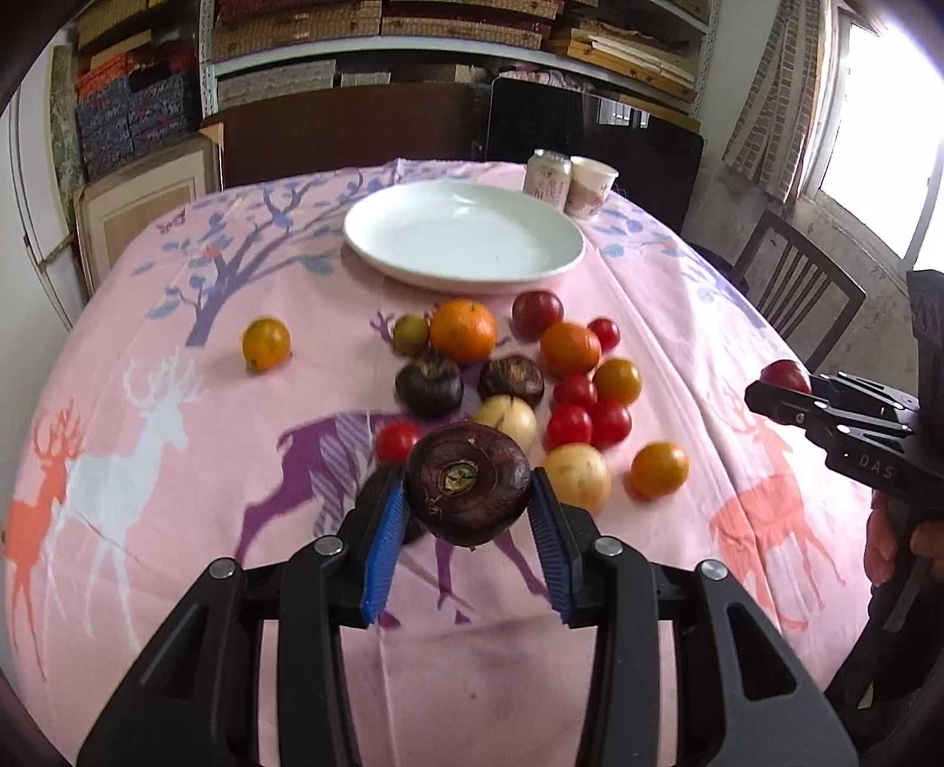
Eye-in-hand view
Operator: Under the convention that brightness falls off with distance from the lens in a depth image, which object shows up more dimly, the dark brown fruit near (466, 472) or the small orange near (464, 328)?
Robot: the small orange
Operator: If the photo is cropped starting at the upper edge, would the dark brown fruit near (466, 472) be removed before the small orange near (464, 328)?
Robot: no
